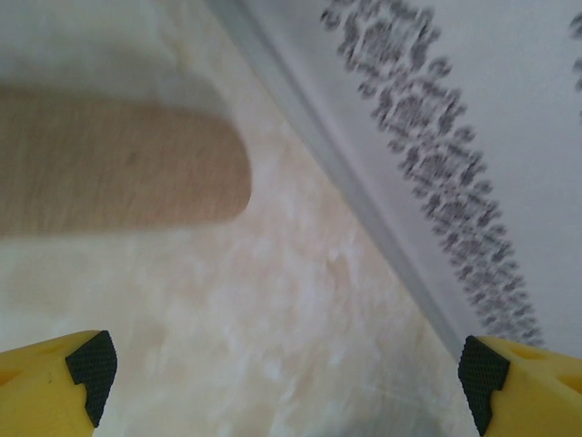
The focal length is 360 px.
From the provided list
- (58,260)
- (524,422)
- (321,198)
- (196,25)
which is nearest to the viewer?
(524,422)

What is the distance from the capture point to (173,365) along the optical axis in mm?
209

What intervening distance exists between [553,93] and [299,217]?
0.182 metres

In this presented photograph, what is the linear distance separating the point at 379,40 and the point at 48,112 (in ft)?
0.655

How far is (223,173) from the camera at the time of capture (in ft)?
0.737

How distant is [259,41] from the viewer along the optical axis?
0.250 meters

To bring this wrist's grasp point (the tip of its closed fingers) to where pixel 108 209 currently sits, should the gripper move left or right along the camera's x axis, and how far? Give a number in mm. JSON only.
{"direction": "left", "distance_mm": 87}

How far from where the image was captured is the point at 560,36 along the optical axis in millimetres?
191

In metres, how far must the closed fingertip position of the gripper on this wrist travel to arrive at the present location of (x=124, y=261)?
0.129

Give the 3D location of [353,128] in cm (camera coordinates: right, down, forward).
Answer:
(5.8, -7.9, 30.5)

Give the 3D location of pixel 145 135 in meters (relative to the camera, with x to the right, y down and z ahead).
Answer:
(-0.071, -0.044, 0.182)

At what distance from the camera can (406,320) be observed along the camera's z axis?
16.18 inches

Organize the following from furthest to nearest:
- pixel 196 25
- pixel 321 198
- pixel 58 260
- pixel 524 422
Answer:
pixel 321 198
pixel 196 25
pixel 58 260
pixel 524 422

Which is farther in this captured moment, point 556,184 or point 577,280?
point 577,280

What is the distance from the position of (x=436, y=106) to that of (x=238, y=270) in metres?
0.183

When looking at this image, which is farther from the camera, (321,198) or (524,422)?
(321,198)

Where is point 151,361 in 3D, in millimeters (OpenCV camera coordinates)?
(-75, 79, 199)

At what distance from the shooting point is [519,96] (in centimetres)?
22.4

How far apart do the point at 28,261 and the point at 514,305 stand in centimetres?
46.5

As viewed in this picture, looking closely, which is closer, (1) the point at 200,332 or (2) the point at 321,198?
(1) the point at 200,332

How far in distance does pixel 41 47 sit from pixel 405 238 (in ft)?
1.123

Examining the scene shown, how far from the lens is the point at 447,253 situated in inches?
15.34

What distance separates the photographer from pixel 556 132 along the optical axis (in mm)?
232

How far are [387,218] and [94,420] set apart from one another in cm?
31.8

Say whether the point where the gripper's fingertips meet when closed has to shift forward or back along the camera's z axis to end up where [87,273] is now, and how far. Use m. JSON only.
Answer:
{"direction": "forward", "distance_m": 0.082}

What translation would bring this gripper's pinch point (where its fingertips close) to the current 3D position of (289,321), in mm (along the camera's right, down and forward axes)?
(3, 43, 183)

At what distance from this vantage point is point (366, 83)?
26.8cm
